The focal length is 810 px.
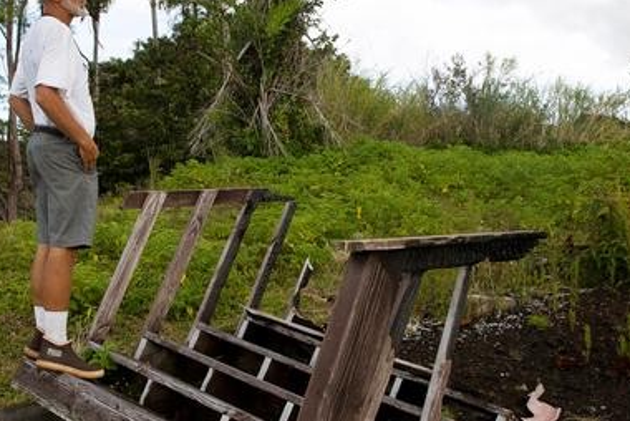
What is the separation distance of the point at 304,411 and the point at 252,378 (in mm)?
948

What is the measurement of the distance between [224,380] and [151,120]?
1395cm

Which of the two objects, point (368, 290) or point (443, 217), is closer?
point (368, 290)

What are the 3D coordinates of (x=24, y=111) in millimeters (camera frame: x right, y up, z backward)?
(-1460, 495, -4013)

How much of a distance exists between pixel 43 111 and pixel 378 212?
587cm

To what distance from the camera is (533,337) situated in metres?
5.00

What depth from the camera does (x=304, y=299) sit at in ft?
22.1

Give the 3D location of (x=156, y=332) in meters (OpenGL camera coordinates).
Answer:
(-0.85, -0.65, -4.29)

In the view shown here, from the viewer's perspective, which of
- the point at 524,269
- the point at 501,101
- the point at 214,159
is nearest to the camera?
the point at 524,269

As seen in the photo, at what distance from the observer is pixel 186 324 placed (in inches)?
248

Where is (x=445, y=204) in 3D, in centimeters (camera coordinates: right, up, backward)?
(165, 7, -1035)

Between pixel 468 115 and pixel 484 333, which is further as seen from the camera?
pixel 468 115

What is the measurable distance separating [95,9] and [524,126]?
1753 cm

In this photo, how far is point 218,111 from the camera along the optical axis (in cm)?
1365

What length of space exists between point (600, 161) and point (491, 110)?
4.42 m

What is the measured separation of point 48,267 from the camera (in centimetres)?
385

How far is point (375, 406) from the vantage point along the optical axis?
304cm

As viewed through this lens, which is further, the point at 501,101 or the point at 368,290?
the point at 501,101

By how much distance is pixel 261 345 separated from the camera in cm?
465

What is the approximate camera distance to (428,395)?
3.32 metres

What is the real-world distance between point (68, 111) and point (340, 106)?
11951 millimetres

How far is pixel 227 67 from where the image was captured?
13697 millimetres

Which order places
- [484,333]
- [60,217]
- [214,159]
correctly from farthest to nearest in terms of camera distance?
[214,159] → [484,333] → [60,217]
